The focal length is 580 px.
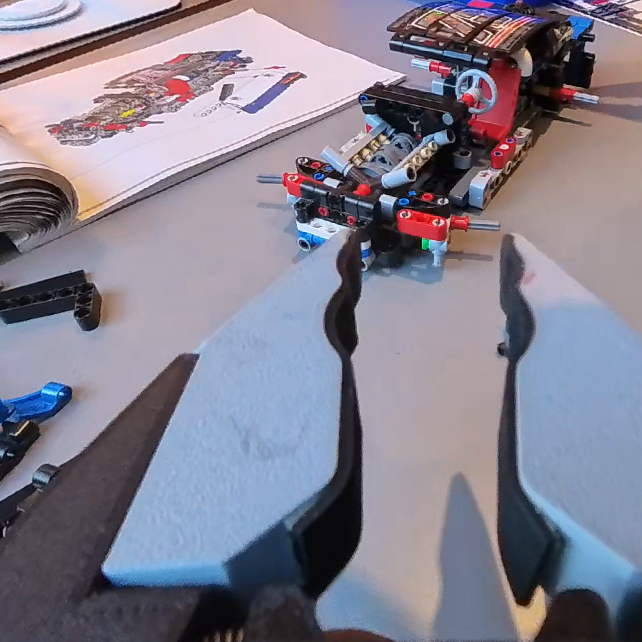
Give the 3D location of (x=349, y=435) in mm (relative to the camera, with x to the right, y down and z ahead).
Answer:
(5, 16, 81)

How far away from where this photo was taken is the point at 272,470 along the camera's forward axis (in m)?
0.08

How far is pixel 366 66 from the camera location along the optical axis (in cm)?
43.1

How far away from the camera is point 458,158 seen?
11.66 inches

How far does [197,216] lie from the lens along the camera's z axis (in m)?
0.32

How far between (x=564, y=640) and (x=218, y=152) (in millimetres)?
340

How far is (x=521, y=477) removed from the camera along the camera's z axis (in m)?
0.07

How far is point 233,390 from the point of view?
0.300 ft

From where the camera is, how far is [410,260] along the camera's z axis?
27.2 centimetres

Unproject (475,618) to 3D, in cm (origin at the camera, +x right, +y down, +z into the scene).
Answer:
(4.5, 8.4, 16.2)

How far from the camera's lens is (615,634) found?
0.06 metres

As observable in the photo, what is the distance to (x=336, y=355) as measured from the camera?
0.09 m

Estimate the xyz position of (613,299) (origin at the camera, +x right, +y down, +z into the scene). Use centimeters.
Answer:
(13.1, -0.9, 23.5)
